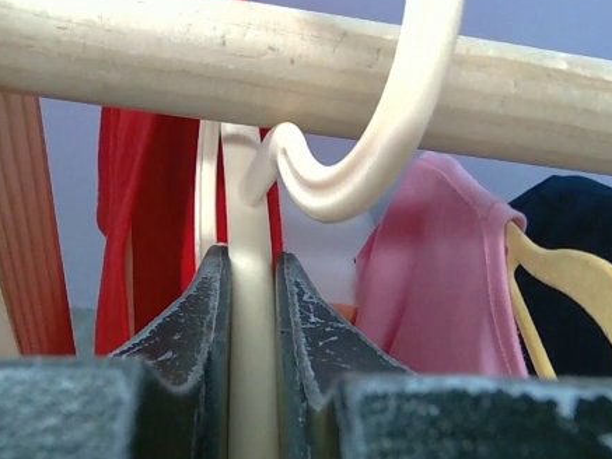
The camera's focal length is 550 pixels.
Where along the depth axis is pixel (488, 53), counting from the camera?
0.122 meters

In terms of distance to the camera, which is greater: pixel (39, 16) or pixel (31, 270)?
pixel (31, 270)

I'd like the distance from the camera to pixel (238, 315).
0.122 meters

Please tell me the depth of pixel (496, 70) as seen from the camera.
0.122 meters

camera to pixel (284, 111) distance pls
0.122 meters

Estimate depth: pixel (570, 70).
0.126 meters

